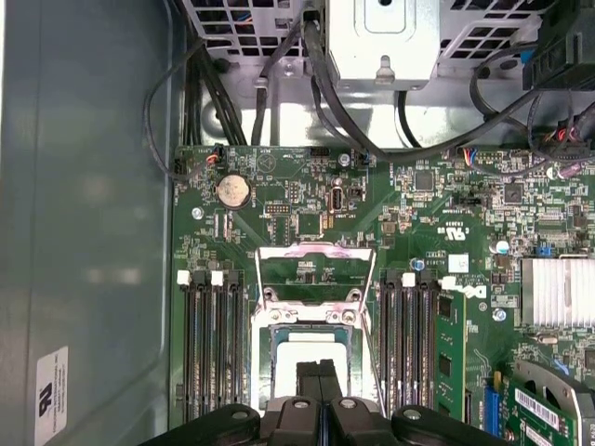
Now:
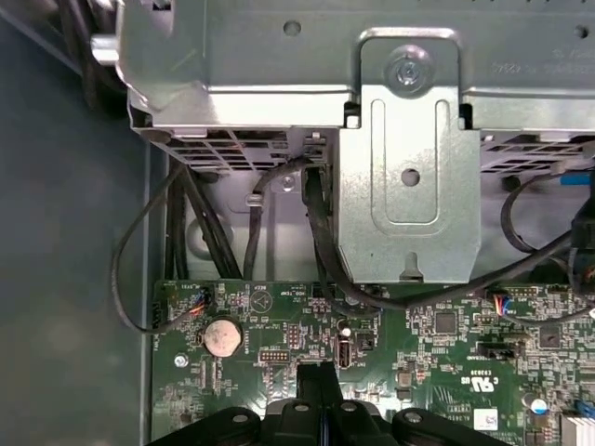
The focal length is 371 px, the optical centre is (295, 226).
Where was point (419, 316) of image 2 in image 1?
[401, 175]
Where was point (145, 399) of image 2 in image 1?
[166, 243]
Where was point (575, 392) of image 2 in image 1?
[534, 240]
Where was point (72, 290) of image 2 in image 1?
[117, 99]
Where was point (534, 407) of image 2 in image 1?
[498, 248]
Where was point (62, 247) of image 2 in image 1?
[112, 59]
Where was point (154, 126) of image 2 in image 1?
out of view
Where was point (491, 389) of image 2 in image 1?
[463, 238]
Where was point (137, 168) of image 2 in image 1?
[162, 41]
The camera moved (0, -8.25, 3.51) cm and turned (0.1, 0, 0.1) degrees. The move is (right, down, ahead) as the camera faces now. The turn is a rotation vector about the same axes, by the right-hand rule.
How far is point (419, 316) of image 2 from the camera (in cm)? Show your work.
In image 1: (401, 175)
Lens distortion: small
Corrected for the turn = (401, 175) rotated by (-0.1, 0, -0.1) degrees = (401, 175)
Parallax in y = 175 - 316 = -141 px
Pixels from centre = 175 - 226 = -51 px
Depth = (focal length * move down - pixels from centre * move ahead) / parallax = (371 * (-8.25) - (-51) * 3.51) / (-141) = (-3060.75 - (-179.01)) / (-141) = -2881.74 / (-141) = 20.4 cm
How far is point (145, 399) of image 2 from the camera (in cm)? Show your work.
In image 1: (166, 243)
Lens distortion: small
Corrected for the turn = (166, 243) rotated by (-0.1, 0, -0.1) degrees = (166, 244)
Parallax in y = 244 - 399 = -155 px
Pixels from centre = 244 - 226 = 18 px
Depth = (focal length * move down - pixels from centre * move ahead) / parallax = (371 * (-8.25) - 18 * 3.51) / (-155) = (-3060.75 - 63.18) / (-155) = -3123.93 / (-155) = 20.2 cm
